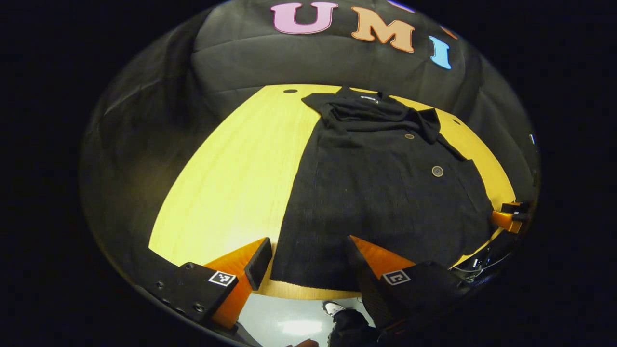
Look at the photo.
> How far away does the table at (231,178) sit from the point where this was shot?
about 0.199 metres
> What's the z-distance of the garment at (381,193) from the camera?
about 0.177 metres
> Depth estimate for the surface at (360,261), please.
about 0.090 metres
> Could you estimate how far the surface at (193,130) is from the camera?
about 0.553 metres
